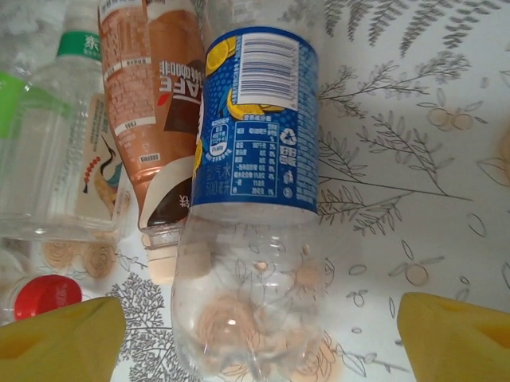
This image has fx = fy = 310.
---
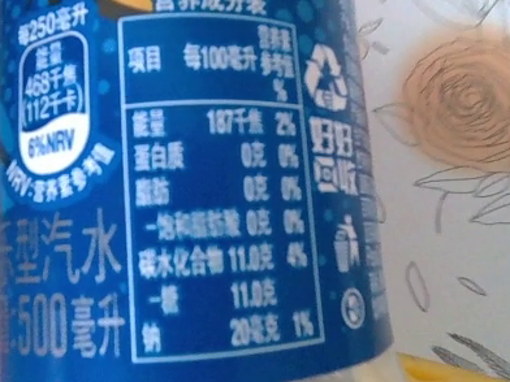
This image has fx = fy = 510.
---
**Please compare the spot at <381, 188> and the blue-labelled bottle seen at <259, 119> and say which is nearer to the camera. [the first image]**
blue-labelled bottle seen at <259, 119>

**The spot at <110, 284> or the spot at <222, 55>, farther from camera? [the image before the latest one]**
spot at <110, 284>

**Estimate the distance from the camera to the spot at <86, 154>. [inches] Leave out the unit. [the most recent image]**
2.4

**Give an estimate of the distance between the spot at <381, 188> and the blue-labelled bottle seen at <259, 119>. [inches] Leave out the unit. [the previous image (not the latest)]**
2.9

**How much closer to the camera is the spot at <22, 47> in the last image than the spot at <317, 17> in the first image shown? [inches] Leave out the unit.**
4.8

